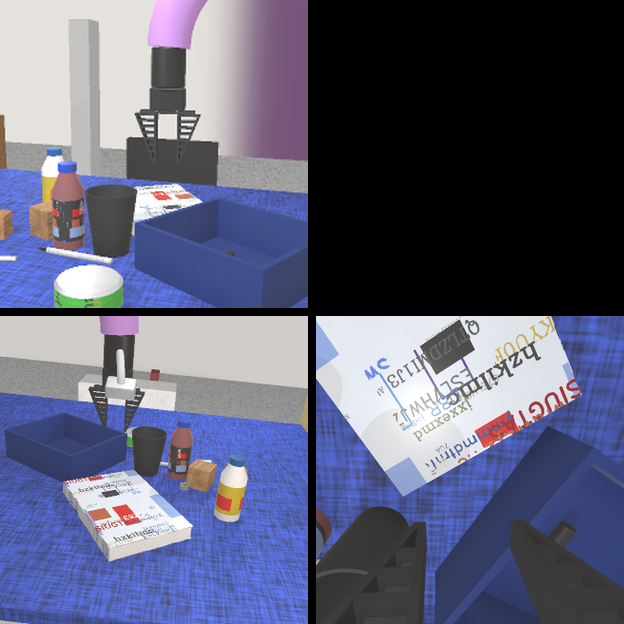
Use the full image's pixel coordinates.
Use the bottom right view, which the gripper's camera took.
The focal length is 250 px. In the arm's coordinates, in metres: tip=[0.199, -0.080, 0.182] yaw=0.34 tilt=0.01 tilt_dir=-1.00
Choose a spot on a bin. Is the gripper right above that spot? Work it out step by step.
Bin: at (531, 500)
Spot straight below the gripper: (452, 458)
Gap right in the picture ≈ 0.057 m
Gap up in the picture ≈ -0.025 m
Picture right, in the arm's axes = (cos(yaw), sin(yaw)) = (cos(0.34), sin(0.34)) = (0.943, 0.333)
Picture up, in the arm's axes = (-sin(yaw), cos(yaw)) = (-0.333, 0.943)
Move = gap right × picture right + gap up × picture up = 0.057 × (0.943, 0.333) + (-0.025) × (-0.333, 0.943) = (0.062, -0.005) m
Target = tip + move = (0.199, -0.080) + (0.062, -0.005) = (0.261, -0.085) m
Distance to move = √(0.062² + (-0.005)²) = 0.062 m
Lined up (within 0.02 m)? 0.062 ≥ 0.02, so no
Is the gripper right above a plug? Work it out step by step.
Plug: at (563, 534)
Spot straight below the gripper: (452, 458)
Gap right in the picture ≈ 0.108 m
Gap up in the picture ≈ -0.084 m
Picture right, in the arm's axes = (cos(yaw), sin(yaw)) = (cos(0.34), sin(0.34)) = (0.943, 0.333)
Picture up, in the arm's axes = (-sin(yaw), cos(yaw)) = (-0.333, 0.943)
Move = gap right × picture right + gap up × picture up = 0.108 × (0.943, 0.333) + (-0.084) × (-0.333, 0.943) = (0.130, -0.043) m
Target = tip + move = (0.199, -0.080) + (0.130, -0.043) = (0.329, -0.123) m
Distance to move = √(0.130² + (-0.043)²) = 0.137 m
Lined up (within 0.02 m)? 0.137 ≥ 0.02, so no
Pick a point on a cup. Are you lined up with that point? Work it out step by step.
Cup: at (343, 558)
Spot straight below the gripper: (452, 458)
Gap right in the picture ≈ -0.075 m
Gap up in the picture ≈ -0.047 m
Picture right, in the arm's axes = (cos(yaw), sin(yaw)) = (cos(0.34), sin(0.34)) = (0.943, 0.333)
Picture up, in the arm's axes = (-sin(yaw), cos(yaw)) = (-0.333, 0.943)
Move = gap right × picture right + gap up × picture up = -0.075 × (0.943, 0.333) + (-0.047) × (-0.333, 0.943) = (-0.055, -0.069) m
Target = tip + move = (0.199, -0.080) + (-0.055, -0.069) = (0.144, -0.149) m
Distance to move = √((-0.055)² + (-0.069)²) = 0.088 m
Lined up (within 0.02 m)? 0.088 ≥ 0.02, so no
